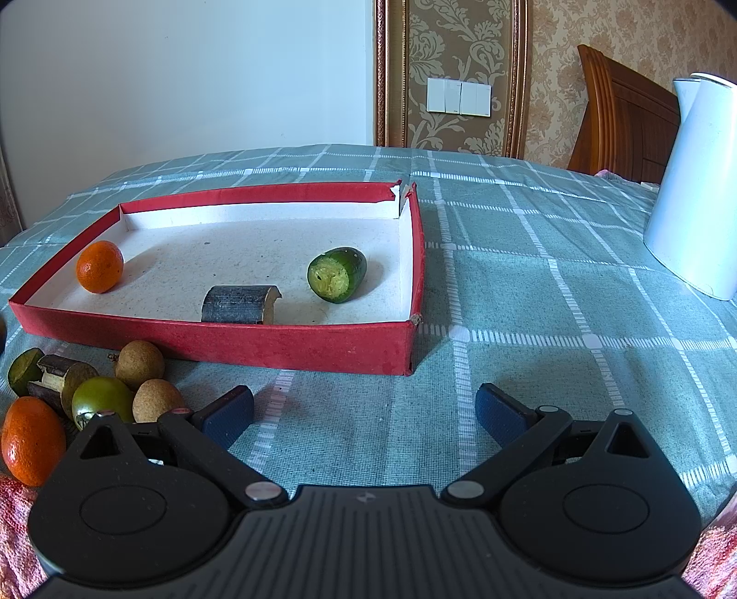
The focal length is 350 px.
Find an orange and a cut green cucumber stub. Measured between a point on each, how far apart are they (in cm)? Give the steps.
Orange: at (101, 261), depth ≈ 20.8 cm
Cut green cucumber stub: at (336, 273), depth ≈ 20.0 cm
Gap in the image plane ≈ 18.9 cm
Depth gap = 20.8 - 20.0 = 0.8 cm
Straight-line distance = √(gap in the image plane² + depth gap²) = √(18.9² + 0.8²) = 18.9 cm
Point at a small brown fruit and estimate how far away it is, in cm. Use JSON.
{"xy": [157, 396], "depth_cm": 12.8}
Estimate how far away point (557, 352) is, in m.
0.18
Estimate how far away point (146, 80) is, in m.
0.62
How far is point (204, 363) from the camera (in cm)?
17.1
